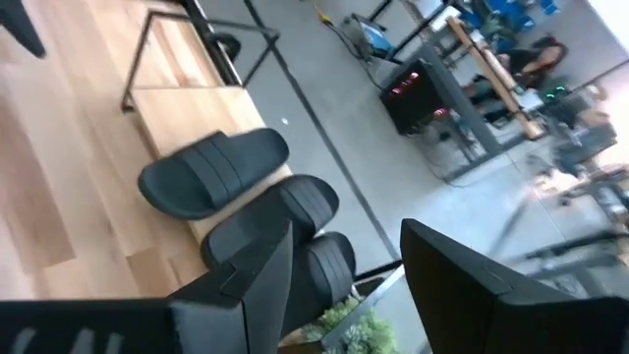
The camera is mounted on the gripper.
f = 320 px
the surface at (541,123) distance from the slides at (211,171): 10.1 ft
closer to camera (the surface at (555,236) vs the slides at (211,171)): the slides at (211,171)
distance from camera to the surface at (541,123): 8.8 ft
